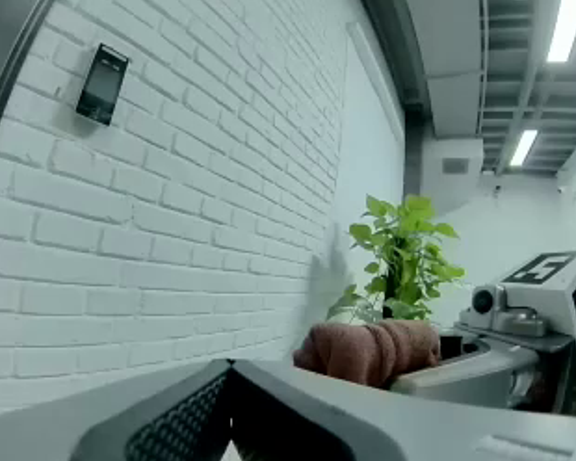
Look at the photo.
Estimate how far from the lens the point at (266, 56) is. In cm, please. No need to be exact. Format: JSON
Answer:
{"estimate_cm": 90}
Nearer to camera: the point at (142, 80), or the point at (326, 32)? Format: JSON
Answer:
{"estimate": "point at (142, 80)"}
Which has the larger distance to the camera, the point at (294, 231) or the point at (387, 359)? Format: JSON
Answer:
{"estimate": "point at (294, 231)"}
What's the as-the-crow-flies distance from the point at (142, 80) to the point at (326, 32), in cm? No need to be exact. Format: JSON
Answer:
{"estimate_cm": 125}
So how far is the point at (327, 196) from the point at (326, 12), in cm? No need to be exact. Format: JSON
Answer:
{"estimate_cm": 105}
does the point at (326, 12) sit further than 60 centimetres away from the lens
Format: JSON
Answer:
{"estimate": true}
